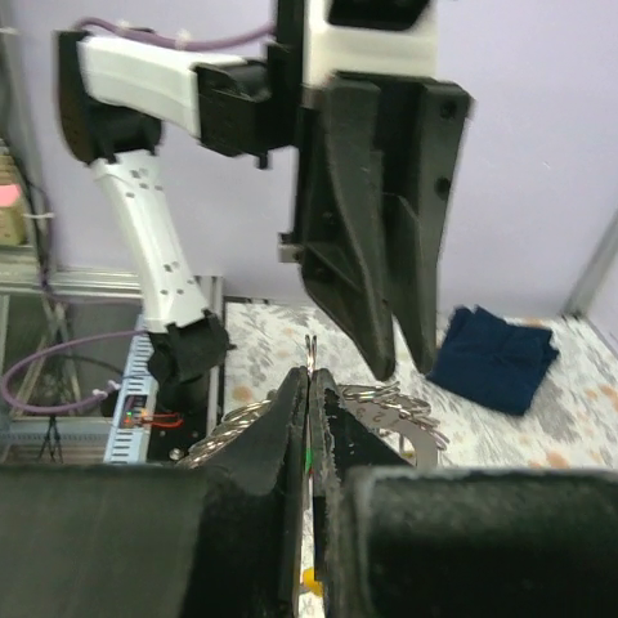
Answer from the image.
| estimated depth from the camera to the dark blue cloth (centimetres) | 79.8 |
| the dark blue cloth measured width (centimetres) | 16.3 |
